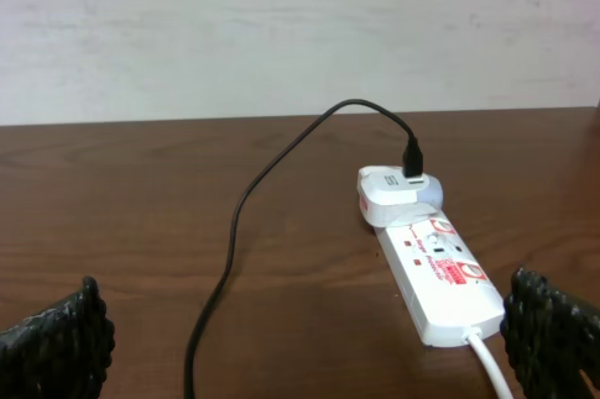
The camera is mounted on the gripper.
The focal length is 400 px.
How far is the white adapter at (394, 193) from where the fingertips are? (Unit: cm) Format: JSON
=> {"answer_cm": 26.2}
